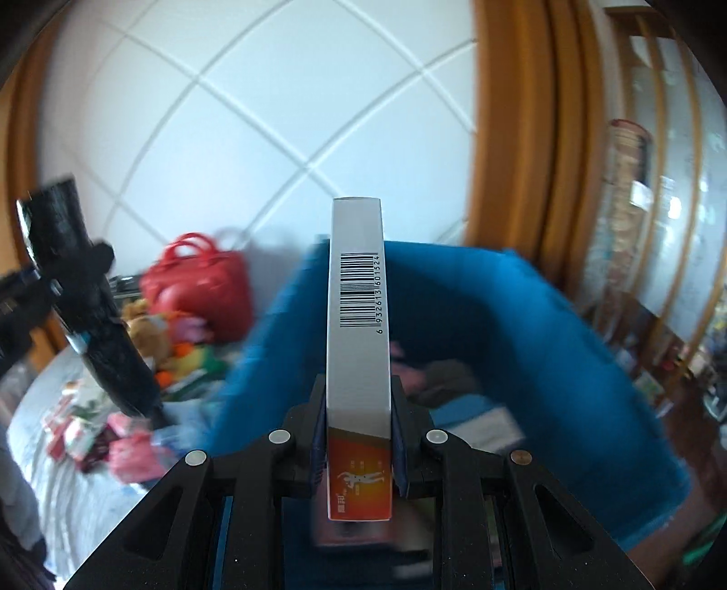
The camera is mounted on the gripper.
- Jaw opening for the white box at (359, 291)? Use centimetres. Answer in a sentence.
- I'd estimate 2.3 cm.
